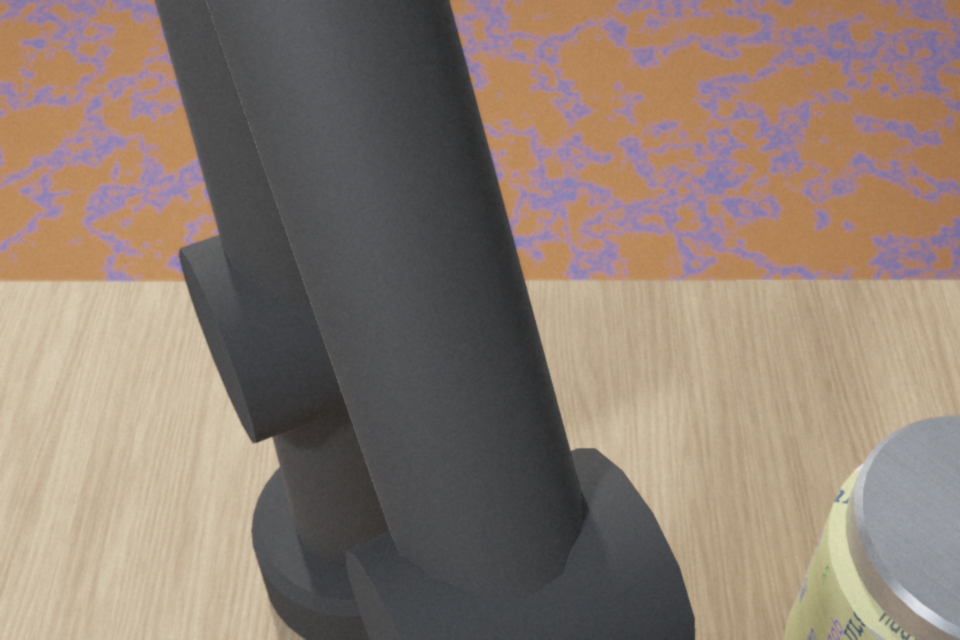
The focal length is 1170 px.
**Question:** Please tell me the depth of the spot at pixel x=865, y=468 as seen from the camera.
**Answer:** 0.341 metres.

**Question:** Range to the spot at pixel x=591, y=264?
**Answer:** 1.751 metres.

**Question:** From the camera's viewpoint, is the spot at pixel x=857, y=460 closer in than the spot at pixel x=932, y=478?
**Answer:** No.

**Question:** How far is the spot at pixel x=857, y=460 located from the spot at pixel x=932, y=478?
**Answer:** 0.123 metres.

